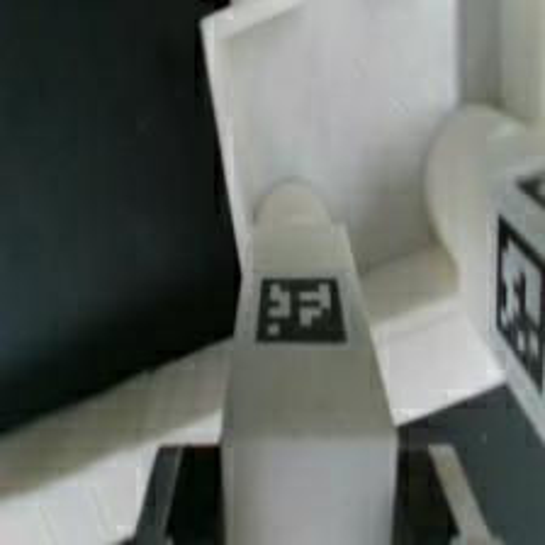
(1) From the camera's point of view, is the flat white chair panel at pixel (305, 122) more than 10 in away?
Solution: no
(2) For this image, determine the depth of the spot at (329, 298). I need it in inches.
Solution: approx. 3.4 in
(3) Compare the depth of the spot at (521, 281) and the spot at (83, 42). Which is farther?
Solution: the spot at (83, 42)
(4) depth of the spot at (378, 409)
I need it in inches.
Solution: approx. 2.6 in
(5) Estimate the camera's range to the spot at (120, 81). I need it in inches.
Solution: approx. 5.5 in
